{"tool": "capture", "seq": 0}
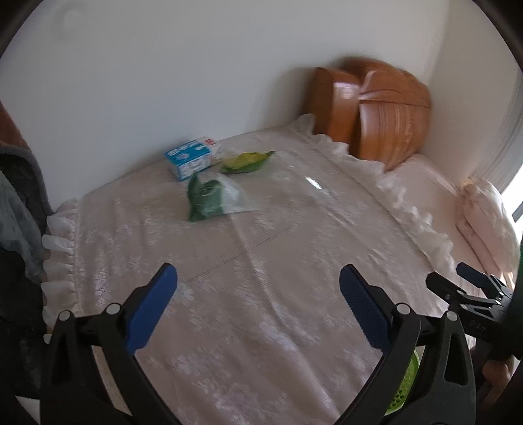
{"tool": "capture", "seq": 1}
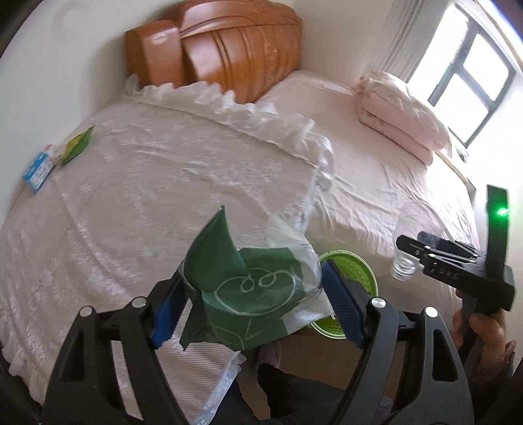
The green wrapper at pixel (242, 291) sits ninety-six millimetres from the camera.
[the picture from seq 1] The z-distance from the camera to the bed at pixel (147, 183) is two hundred sixty millimetres.
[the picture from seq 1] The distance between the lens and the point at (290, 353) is eight hundred fifty-seven millimetres.
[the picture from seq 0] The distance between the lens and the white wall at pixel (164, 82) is two hundred ninety-six millimetres.
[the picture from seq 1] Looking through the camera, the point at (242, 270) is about ninety-nine millimetres away.
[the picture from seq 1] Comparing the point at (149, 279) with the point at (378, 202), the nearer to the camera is the point at (149, 279).
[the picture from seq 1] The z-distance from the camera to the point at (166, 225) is two hundred thirty-four millimetres.
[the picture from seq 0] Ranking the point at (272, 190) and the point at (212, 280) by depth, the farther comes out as the point at (272, 190).
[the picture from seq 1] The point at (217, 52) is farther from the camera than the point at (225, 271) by four hundred twenty millimetres.
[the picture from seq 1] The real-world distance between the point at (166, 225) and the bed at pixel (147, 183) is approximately seventy-eight millimetres.
